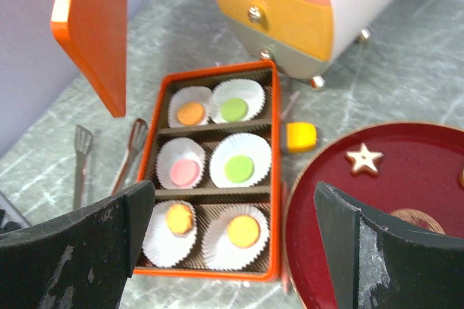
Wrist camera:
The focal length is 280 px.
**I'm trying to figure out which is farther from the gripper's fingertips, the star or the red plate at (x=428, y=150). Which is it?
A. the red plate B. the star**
A. the red plate

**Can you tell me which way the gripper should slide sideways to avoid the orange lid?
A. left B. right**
B. right

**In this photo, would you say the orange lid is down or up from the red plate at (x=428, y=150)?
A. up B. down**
A. up

